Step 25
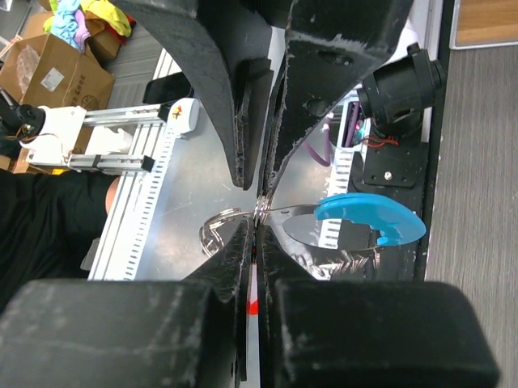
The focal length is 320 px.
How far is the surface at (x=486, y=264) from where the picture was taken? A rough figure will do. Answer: around 37cm
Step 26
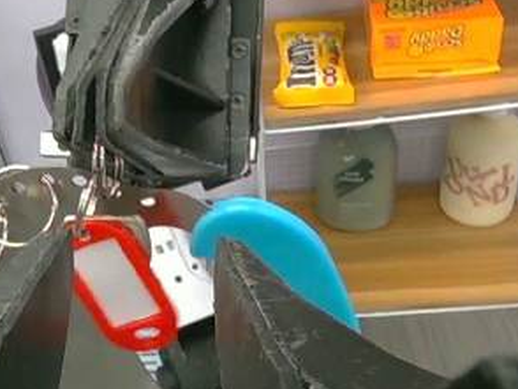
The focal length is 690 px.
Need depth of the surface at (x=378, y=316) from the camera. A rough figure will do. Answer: around 74cm
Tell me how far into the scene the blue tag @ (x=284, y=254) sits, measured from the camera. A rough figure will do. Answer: around 19cm
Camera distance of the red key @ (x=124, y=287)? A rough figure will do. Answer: around 18cm
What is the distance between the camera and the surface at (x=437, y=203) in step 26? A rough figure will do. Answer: around 84cm
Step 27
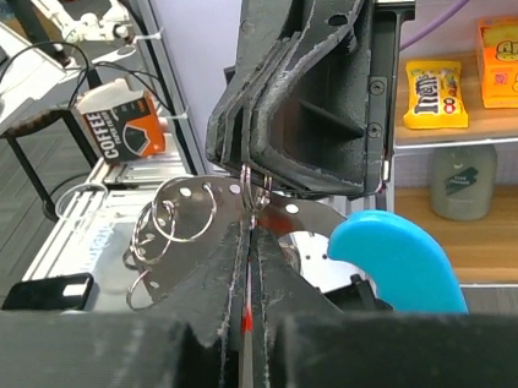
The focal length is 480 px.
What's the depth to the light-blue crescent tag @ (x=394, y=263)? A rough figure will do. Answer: around 15cm
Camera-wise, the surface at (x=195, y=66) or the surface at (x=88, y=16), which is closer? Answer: the surface at (x=195, y=66)
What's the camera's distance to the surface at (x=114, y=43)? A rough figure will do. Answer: around 116cm
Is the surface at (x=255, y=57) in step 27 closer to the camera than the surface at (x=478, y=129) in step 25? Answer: yes
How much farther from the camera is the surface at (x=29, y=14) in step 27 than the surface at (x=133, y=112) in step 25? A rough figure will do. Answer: 45cm
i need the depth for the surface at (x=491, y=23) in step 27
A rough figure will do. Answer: around 59cm
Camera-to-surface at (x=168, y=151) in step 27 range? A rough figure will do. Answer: around 103cm
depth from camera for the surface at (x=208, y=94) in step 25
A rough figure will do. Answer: around 11cm
